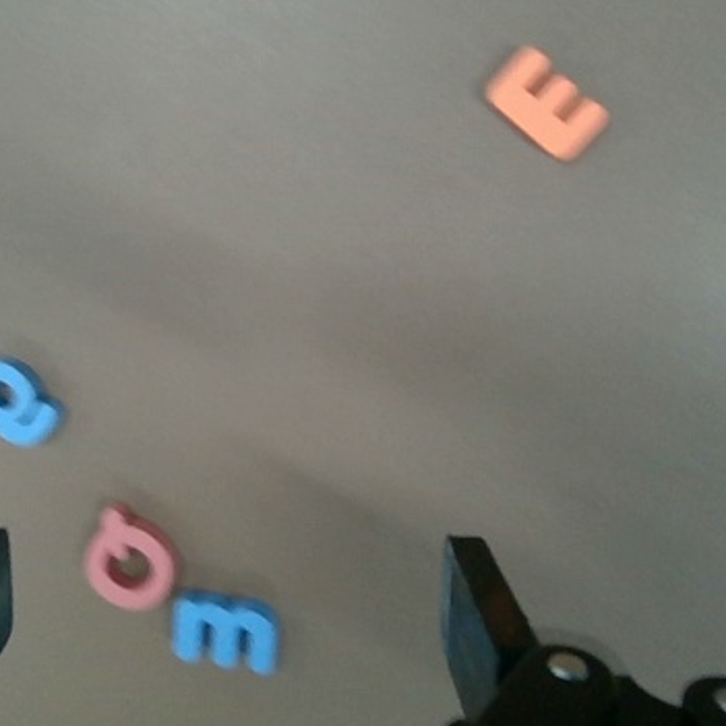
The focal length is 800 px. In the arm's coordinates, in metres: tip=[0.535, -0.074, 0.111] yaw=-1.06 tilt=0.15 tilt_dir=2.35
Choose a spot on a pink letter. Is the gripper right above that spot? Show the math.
Pink letter: at (121, 534)
Spot straight below the gripper: (298, 409)
Offset right in the image ≈ -0.065 m
Offset up in the image ≈ -0.047 m
Image right, in the arm's axes = (cos(yaw), sin(yaw)) = (cos(-1.06), sin(-1.06)) = (0.489, -0.872)
Image up, in the arm's axes = (-sin(yaw), cos(yaw)) = (0.872, 0.489)
Move = offset right × image right + offset up × image up = -0.065 × (0.489, -0.872) + (-0.047) × (0.872, 0.489) = (-0.073, 0.034) m
Goal = tip + move = (0.535, -0.074) + (-0.073, 0.034) = (0.462, -0.040) m
Length of the move = √((-0.073)² + 0.034²) = 0.081 m
Lined up (within 0.02 m)? 0.081 ≥ 0.02, so no
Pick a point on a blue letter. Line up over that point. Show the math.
Blue letter: at (236, 627)
Spot straight below the gripper: (298, 409)
Offset right in the image ≈ -0.024 m
Offset up in the image ≈ -0.081 m
Image right, in the arm's axes = (cos(yaw), sin(yaw)) = (cos(-1.06), sin(-1.06)) = (0.489, -0.872)
Image up, in the arm's axes = (-sin(yaw), cos(yaw)) = (0.872, 0.489)
Move = offset right × image right + offset up × image up = -0.024 × (0.489, -0.872) + (-0.081) × (0.872, 0.489) = (-0.082, -0.019) m
Goal = tip + move = (0.535, -0.074) + (-0.082, -0.019) = (0.453, -0.093) m
Length of the move = √((-0.082)² + (-0.019)²) = 0.084 m
Lined up already (within 0.02 m)? 0.084 ≥ 0.02, so no
